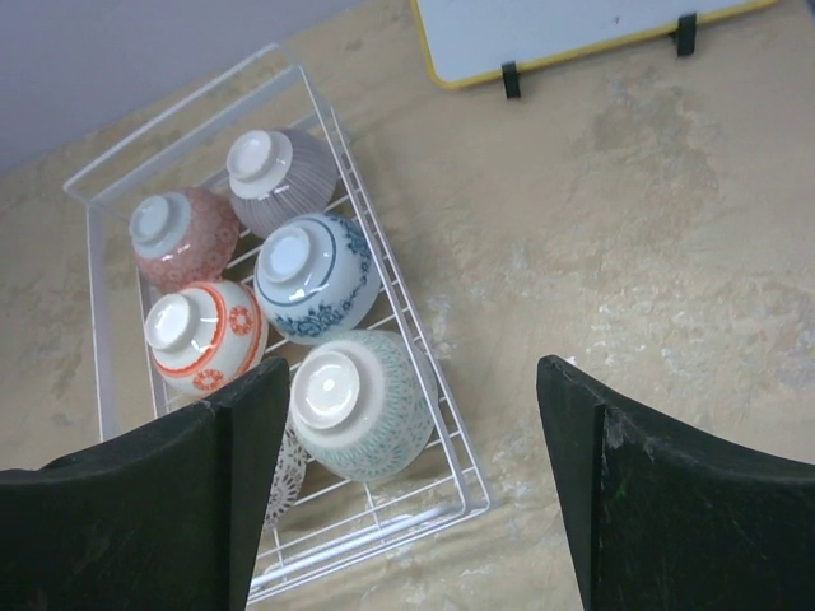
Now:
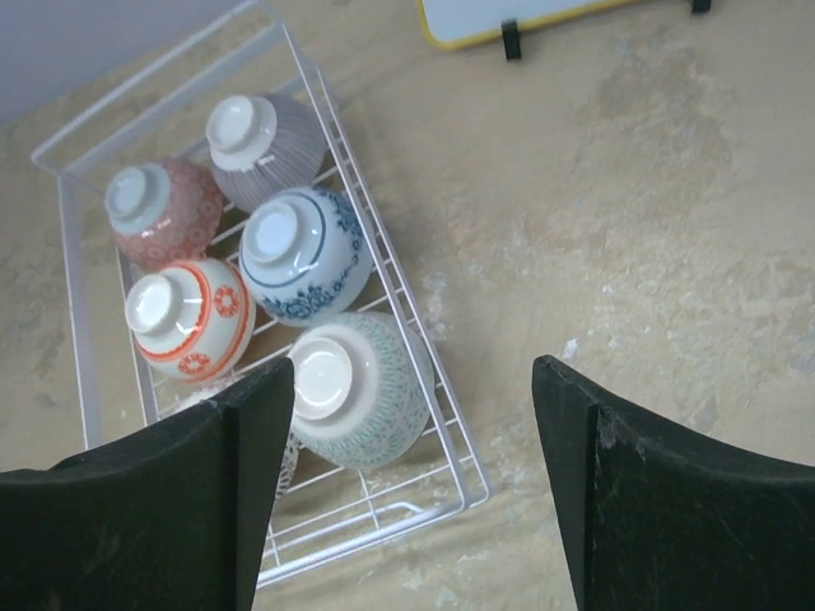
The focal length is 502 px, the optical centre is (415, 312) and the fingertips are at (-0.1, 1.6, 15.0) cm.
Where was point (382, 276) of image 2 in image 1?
[390, 295]
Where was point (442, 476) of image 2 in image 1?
[445, 490]
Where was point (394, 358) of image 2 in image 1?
[399, 371]
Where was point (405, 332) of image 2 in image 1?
[412, 350]
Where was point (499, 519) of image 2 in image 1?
[501, 533]
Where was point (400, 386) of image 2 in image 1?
[405, 398]
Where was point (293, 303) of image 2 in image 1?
[304, 321]
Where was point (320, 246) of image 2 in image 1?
[330, 267]
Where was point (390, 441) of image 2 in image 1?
[395, 451]
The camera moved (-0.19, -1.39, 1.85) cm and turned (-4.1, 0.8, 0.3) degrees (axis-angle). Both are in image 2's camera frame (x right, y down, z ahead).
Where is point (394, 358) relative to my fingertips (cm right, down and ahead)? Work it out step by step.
Same point in image 1: (399, 371)
Lens distortion: small
With the camera's turn undone = (399, 371) rotated by (4.1, -0.8, -0.3) degrees = (392, 335)
Disparity in y = 335 - 358 = -23 px
Pixels from centre = 335 - 312 = 23 px
Depth = (focal length * move down - pixels from centre * move ahead) / disparity = (502 * (-1.39) - 23 * 1.85) / (-23) = (-697.78 - 42.55) / (-23) = -740.33 / (-23) = 32.2 cm
Right of the camera = (x - centre x) * depth / focal length = (394 - 415) * 32.2 / 502 = -1.3 cm
Down from the camera = (y - centre y) * depth / focal length = (358 - 312) * 32.2 / 502 = 3.0 cm
Offset = (right, down, depth) - fingertips = (-1.3, 3.0, 32.2) - (-0.1, 1.6, 15.0) = (-1.2, 1.4, 17.2) cm
Would closing now pinch that exact spot? no
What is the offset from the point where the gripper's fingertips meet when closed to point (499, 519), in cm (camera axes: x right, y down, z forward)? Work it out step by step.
Same point in image 1: (501, 533)
Lens distortion: small
With the camera's turn undone = (501, 533) rotated by (4.1, -0.8, -0.3) degrees = (493, 490)
Disparity in y = 490 - 519 = -29 px
Pixels from centre = 490 - 312 = 178 px
Depth = (focal length * move down - pixels from centre * move ahead) / disparity = (502 * (-1.39) - 178 * 1.85) / (-29) = (-697.78 - 329.3) / (-29) = -1027.08 / (-29) = 35.4 cm
Right of the camera: about 6.0 cm
Down from the camera: about 14.8 cm
Offset = (right, down, depth) - fingertips = (6.0, 14.8, 35.4) - (-0.1, 1.6, 15.0) = (6.1, 13.2, 20.4) cm
Would closing now pinch that exact spot? no
